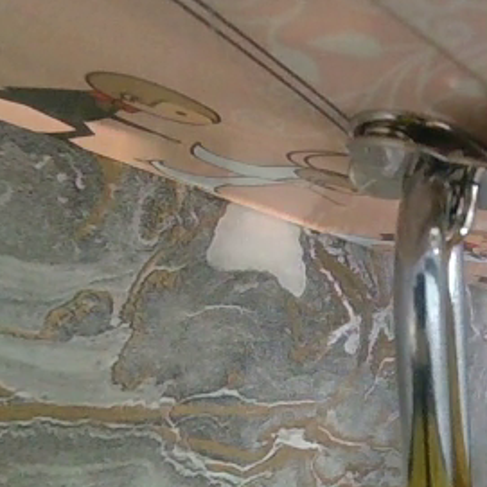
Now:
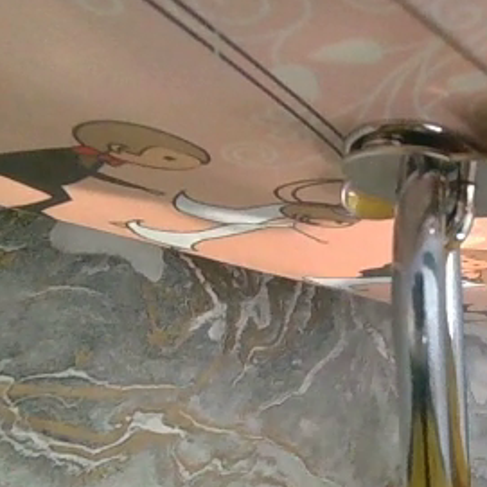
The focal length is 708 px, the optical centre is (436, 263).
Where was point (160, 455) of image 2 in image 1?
[301, 470]
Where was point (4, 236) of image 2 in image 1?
[167, 256]
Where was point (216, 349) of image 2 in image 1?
[351, 362]
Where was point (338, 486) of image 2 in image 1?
out of view
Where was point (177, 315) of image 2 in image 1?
[317, 329]
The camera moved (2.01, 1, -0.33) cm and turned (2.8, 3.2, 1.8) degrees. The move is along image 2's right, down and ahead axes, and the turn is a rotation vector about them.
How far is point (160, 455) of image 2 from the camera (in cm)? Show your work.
Match in image 1: (301, 470)
Lens distortion: small
With the camera's turn undone = (301, 470) rotated by (-2.8, -3.2, -1.8) degrees = (264, 516)
Parallax in x = 264 - 160 = 104 px
Pixels from centre = 264 - 436 = -172 px
Depth = (focal length * move right - pixels from centre * move ahead) / parallax = (708 * 2.01 - (-172) * (-0.33)) / 104 = (1423.08 - 56.76) / 104 = 1366.32 / 104 = 13.1 cm
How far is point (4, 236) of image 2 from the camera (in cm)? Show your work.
Match in image 1: (167, 256)
Lens distortion: too large to triangulate
Depth by eye ~ 11.0 cm
